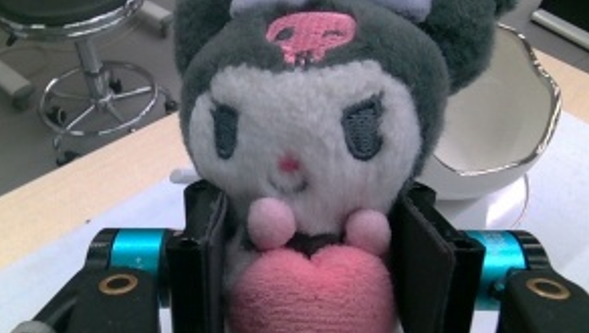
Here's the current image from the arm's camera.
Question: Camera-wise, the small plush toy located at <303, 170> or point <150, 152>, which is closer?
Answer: The nearer one is the small plush toy located at <303, 170>.

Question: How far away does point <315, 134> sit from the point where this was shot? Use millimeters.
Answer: I'd say 82 mm.

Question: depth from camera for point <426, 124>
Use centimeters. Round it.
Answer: Approximately 9 cm.

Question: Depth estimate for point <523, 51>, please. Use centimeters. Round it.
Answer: I'd estimate 31 cm.

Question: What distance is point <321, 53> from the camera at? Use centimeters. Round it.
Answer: Looks like 8 cm.

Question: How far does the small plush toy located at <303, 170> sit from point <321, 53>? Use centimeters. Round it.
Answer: roughly 2 cm

